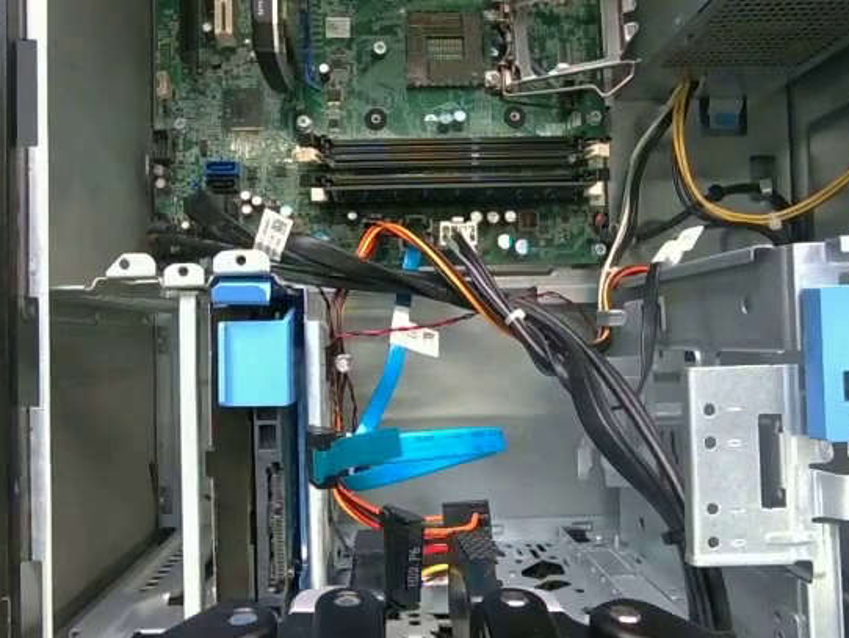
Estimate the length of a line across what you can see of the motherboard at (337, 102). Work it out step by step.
Actual size ≈ 24.6 cm
Edges: (155, 102), (603, 102)
Apparent size = 603 - 155 = 448 px
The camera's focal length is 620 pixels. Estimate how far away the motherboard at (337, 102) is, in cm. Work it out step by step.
Depth = focal length × actual size / apparent size = 620 × 24.6 / 448 = 34.0 cm
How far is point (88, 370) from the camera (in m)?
0.265
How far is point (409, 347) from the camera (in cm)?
29.1
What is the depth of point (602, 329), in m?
0.320
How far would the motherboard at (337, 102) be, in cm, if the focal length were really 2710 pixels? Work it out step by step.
Depth = focal length × actual size / apparent size = 2710 × 24.6 / 448 = 148.8 cm
